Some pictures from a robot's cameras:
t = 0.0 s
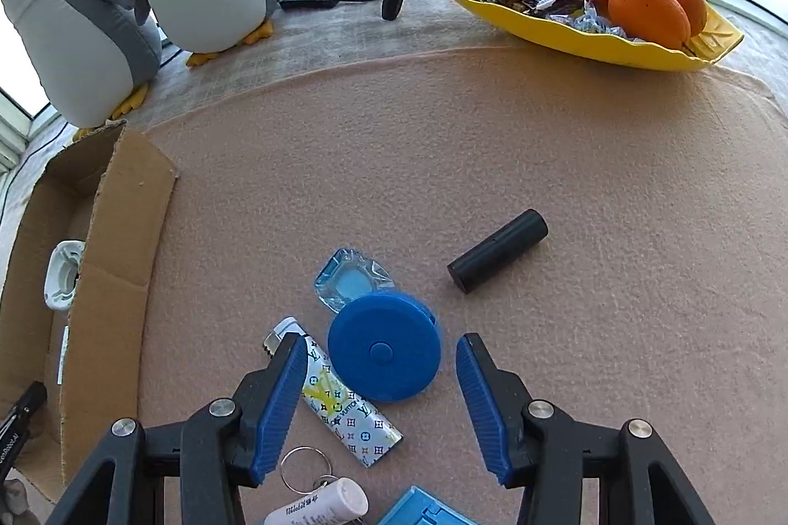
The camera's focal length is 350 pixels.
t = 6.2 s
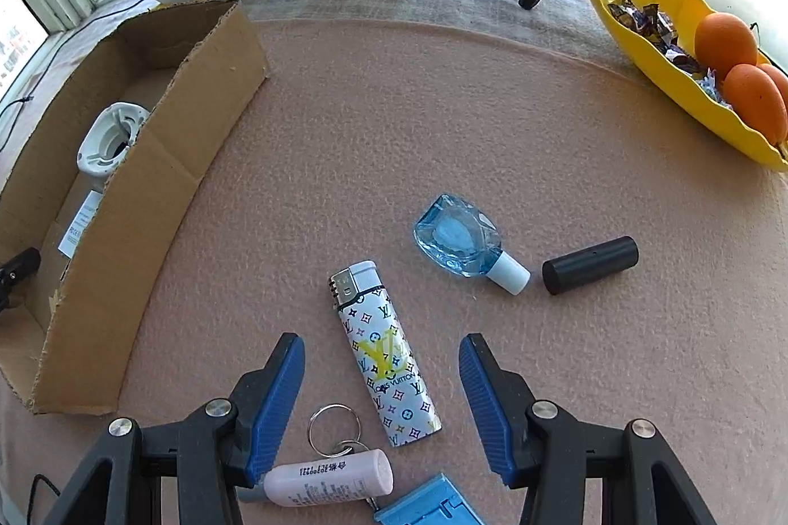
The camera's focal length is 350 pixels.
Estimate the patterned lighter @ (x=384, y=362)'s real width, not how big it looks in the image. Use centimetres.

2.3 centimetres

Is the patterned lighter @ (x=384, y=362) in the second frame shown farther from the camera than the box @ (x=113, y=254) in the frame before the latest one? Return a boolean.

False

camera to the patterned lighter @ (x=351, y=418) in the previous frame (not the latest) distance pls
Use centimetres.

14.5 centimetres

